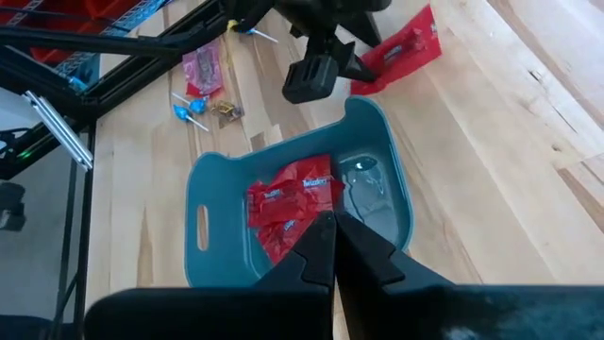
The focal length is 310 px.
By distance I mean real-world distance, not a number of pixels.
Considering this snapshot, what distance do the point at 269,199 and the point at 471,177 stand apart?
0.658ft

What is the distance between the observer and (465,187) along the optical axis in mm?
274

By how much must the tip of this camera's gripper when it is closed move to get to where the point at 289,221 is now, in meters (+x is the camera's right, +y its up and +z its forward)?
(-0.030, -0.034, 0.209)

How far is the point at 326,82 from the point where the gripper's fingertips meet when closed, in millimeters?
192

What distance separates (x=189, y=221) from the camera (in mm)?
300

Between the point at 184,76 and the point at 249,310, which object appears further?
the point at 184,76

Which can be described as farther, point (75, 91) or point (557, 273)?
point (75, 91)

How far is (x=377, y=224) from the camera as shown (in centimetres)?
29.4

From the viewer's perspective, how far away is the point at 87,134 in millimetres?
574

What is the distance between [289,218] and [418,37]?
0.746ft

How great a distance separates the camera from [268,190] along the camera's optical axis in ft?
1.121

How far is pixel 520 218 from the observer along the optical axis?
249 millimetres

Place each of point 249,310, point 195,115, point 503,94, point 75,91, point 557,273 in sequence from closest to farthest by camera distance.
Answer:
1. point 249,310
2. point 557,273
3. point 503,94
4. point 195,115
5. point 75,91

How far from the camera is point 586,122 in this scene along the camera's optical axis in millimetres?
251

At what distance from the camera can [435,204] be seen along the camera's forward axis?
0.919 feet

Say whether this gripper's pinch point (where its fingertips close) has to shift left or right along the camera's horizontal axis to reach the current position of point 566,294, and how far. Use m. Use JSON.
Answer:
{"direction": "right", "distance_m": 0.019}

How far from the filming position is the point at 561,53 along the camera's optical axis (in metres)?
0.276

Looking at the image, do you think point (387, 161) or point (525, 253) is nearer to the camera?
point (525, 253)

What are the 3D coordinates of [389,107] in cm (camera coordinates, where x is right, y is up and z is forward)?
(8.7, 6.8, 33.1)

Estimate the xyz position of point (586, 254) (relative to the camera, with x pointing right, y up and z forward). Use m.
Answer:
(0.205, -0.062, 0.225)

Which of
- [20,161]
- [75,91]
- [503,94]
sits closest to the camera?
[503,94]

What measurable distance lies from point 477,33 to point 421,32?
0.195 ft

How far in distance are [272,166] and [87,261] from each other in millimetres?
347

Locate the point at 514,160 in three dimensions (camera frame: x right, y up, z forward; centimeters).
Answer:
(17.9, 0.9, 26.4)

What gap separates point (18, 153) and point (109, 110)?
252 mm

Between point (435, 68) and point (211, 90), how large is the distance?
1.025ft

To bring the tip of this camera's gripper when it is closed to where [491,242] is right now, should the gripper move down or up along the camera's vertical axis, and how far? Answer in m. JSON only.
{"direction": "down", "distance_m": 0.041}
